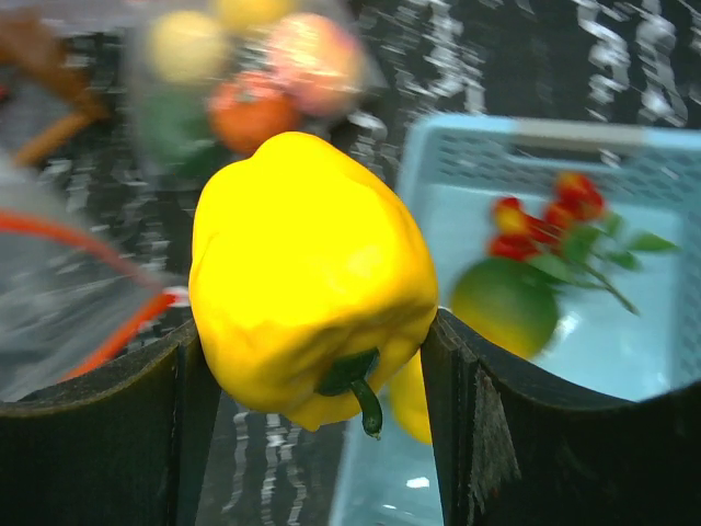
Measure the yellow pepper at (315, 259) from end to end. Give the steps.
Actual size ≈ 7.3 cm
Opposite edges: (246, 406), (361, 164)
Size in the image = √((361 - 246)² + (406 - 164)²) = 268 px
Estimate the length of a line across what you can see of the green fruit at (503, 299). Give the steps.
Actual size ≈ 6.5 cm
Opposite edges: (462, 276), (555, 329)
Size in the image = √((555 - 462)² + (329 - 276)²) = 107 px
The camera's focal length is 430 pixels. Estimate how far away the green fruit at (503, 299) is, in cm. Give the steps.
Distance from the camera = focal length · actual size / size in the image = 430 · 6.5 / 107 = 26.1 cm
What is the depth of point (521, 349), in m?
0.265
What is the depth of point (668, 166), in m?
0.277
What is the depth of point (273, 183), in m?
0.121
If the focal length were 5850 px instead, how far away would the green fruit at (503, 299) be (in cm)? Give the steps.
Distance from the camera = focal length · actual size / size in the image = 5850 · 6.5 / 107 = 355.4 cm
